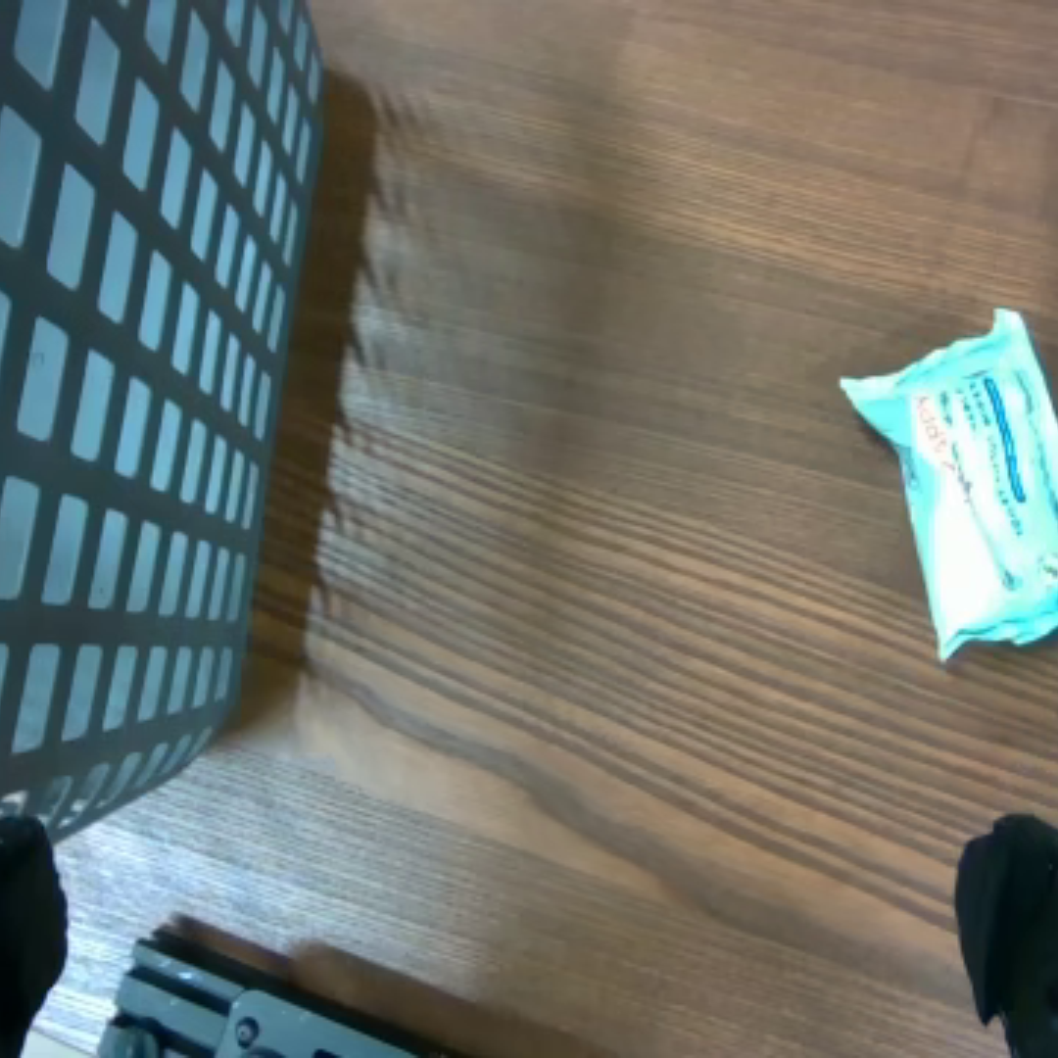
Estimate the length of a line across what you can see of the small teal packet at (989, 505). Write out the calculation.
Actual span ≈ 11.6 cm
Edge pixels: (934, 352), (1037, 637)
Apparent span = √((1037 − 934)² + (637 − 352)²) = 303 px
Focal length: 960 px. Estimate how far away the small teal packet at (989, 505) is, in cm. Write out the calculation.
Distance = focal length × actual span ÷ apparent span = 960 × 11.6 ÷ 303 = 36.8 cm
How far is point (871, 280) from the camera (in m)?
0.412
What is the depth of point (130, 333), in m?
0.251
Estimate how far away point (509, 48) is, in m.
0.450
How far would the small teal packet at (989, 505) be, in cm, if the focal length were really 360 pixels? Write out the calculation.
Distance = focal length × actual span ÷ apparent span = 360 × 11.6 ÷ 303 = 13.8 cm
